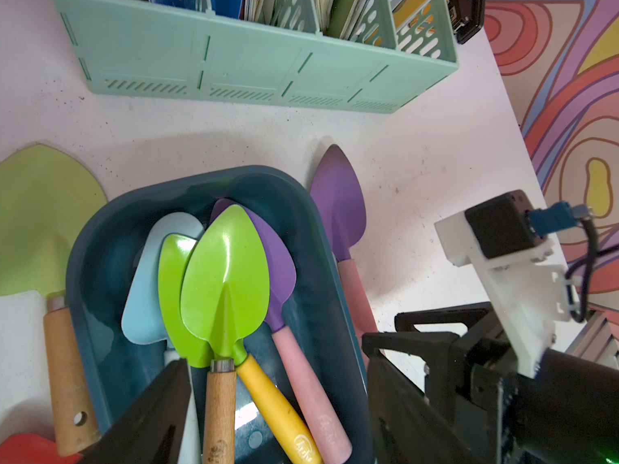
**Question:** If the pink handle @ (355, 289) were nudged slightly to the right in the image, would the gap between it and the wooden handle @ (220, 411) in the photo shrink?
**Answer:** no

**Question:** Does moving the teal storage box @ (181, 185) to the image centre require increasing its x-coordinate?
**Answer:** yes

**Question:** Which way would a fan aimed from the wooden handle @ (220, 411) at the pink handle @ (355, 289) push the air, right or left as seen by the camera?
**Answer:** right

